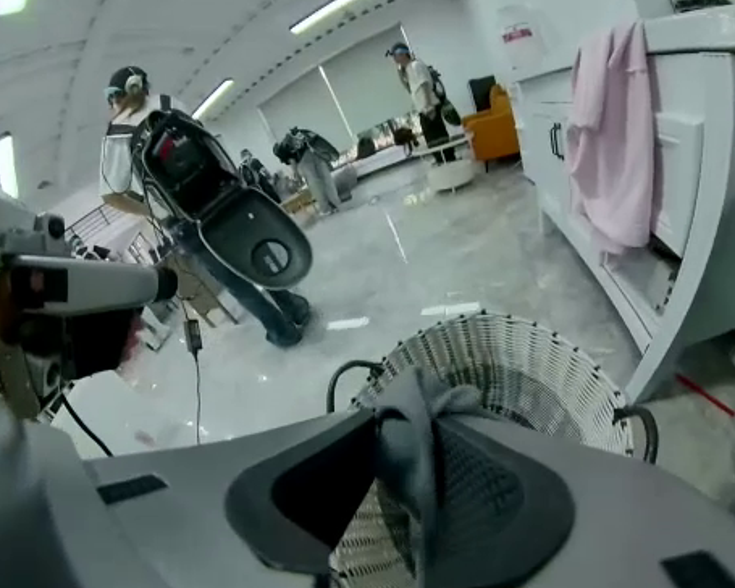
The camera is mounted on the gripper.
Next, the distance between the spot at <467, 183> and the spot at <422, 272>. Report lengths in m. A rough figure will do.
1.4 metres
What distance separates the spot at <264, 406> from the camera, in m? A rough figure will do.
1.1 metres
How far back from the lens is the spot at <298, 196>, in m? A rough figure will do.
3.6 metres
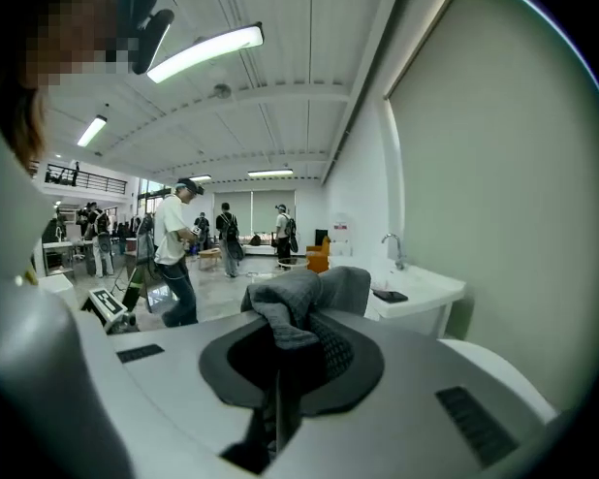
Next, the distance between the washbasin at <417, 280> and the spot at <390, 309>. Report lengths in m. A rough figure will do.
0.5 metres
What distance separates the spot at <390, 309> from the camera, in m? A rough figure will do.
0.5 metres
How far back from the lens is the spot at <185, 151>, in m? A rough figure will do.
2.7 metres
